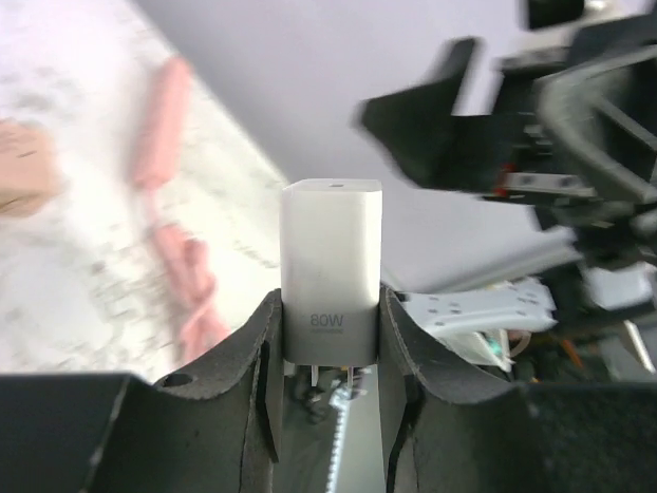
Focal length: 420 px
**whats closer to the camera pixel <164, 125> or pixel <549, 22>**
Pixel <549, 22>

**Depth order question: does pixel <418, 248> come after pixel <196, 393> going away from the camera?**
Yes

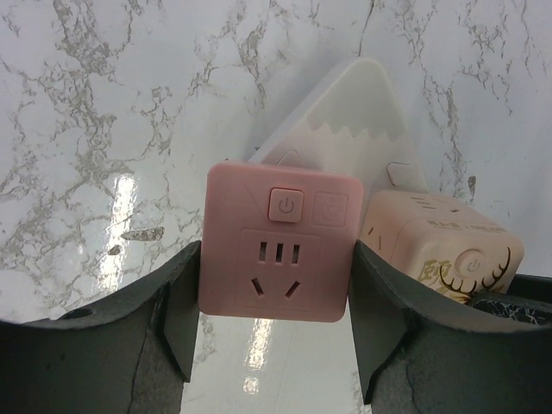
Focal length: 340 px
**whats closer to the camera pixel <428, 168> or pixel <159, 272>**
Pixel <159, 272>

